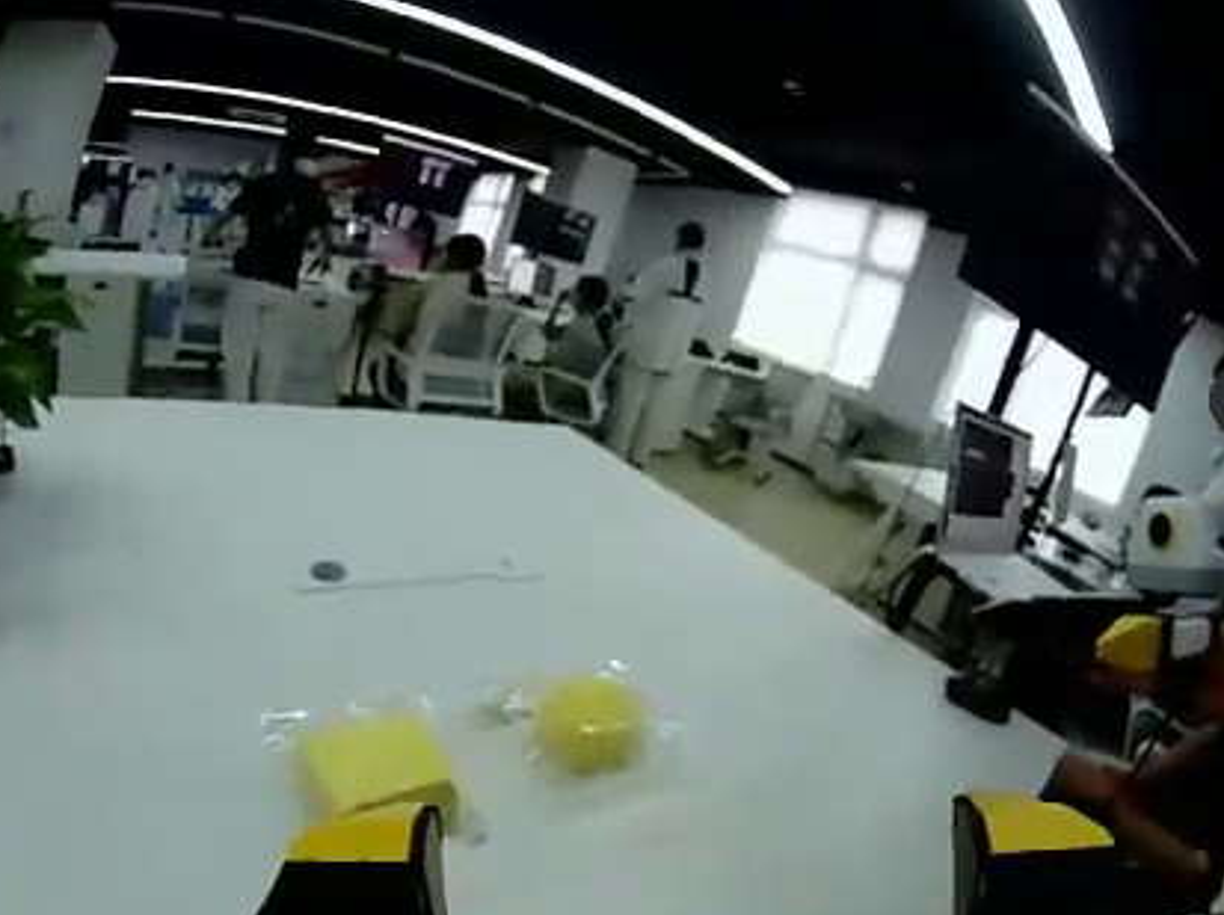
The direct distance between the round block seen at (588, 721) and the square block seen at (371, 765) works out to 170 mm.
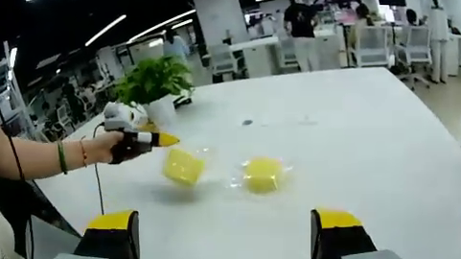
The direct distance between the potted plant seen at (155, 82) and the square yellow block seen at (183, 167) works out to 539 mm.
